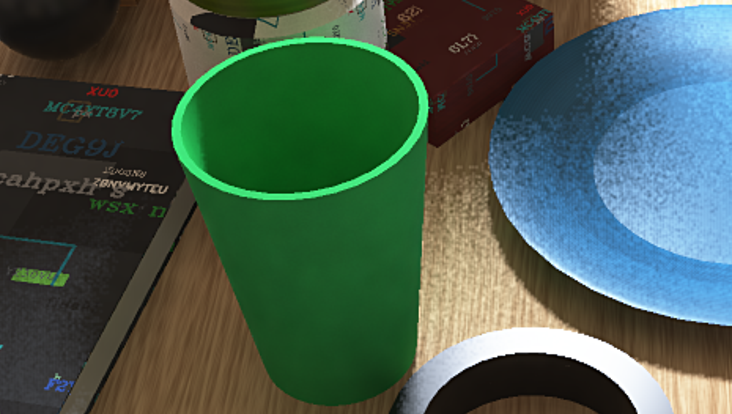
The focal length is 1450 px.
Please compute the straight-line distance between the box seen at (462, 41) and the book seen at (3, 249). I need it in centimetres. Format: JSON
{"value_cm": 21.7}

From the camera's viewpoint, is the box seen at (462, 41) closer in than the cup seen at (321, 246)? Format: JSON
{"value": false}

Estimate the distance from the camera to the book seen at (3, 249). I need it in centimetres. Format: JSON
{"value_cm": 59.0}

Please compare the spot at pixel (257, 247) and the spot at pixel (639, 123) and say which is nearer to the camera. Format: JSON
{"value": "spot at pixel (257, 247)"}

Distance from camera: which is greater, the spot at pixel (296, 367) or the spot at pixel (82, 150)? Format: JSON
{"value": "spot at pixel (82, 150)"}

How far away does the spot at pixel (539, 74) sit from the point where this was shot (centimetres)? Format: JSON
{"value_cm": 64.8}

